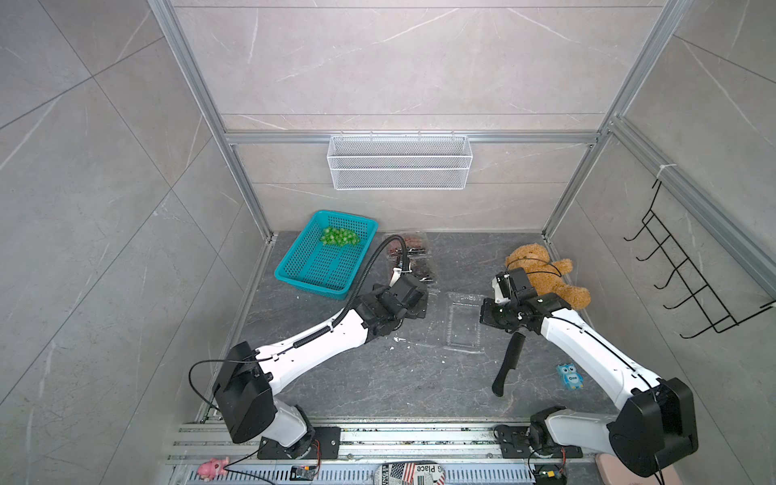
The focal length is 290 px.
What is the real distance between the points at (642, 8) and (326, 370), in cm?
124.1
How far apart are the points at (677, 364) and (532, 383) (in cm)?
33.7
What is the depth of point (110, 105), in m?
0.582
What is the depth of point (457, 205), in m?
1.163
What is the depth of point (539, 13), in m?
0.713
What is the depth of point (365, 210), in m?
1.167
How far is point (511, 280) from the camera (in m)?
0.658
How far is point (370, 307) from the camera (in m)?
0.556
